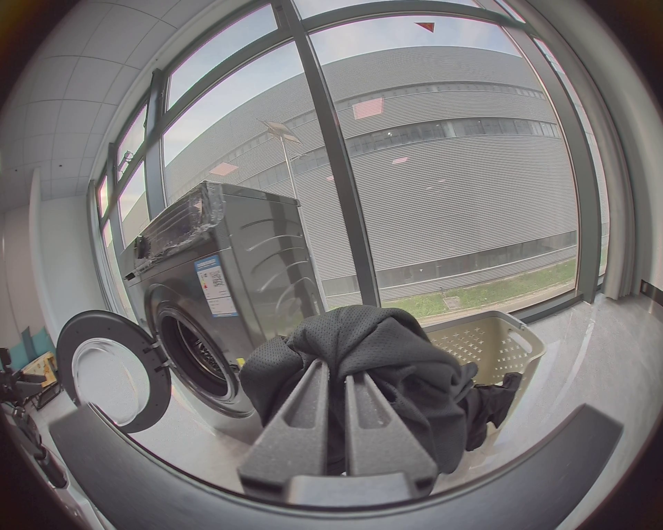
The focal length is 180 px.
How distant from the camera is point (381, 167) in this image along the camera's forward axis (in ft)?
2.422

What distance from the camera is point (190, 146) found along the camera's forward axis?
101.0 centimetres

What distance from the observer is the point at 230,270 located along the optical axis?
27.4 centimetres

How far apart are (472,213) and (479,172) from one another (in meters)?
0.207

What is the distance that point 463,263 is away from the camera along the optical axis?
78.6cm

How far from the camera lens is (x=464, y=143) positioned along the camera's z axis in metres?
0.614

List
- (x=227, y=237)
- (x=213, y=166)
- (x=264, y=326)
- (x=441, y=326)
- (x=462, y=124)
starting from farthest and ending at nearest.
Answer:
1. (x=213, y=166)
2. (x=462, y=124)
3. (x=441, y=326)
4. (x=264, y=326)
5. (x=227, y=237)

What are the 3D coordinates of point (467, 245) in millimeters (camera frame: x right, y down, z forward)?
(660, -93, 746)

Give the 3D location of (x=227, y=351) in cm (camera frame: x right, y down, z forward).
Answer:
(-21.9, 18.2, 32.3)

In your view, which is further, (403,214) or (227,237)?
(403,214)

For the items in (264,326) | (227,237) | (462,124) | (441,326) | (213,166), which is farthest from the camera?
(213,166)

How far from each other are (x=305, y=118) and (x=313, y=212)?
525 millimetres

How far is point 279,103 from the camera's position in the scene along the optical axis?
0.793 m

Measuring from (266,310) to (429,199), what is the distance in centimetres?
79.8

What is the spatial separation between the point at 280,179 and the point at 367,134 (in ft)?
1.650

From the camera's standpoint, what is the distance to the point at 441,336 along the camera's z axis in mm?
477

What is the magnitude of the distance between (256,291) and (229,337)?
104mm

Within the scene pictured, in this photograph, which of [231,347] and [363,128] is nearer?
[231,347]

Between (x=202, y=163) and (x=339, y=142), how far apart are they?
1.058 m

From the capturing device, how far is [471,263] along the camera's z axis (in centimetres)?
77.5

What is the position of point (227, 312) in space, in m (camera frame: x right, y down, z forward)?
(-0.183, 0.083, 0.282)

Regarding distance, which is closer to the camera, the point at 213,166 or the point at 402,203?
the point at 402,203

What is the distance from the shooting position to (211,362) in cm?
49.5
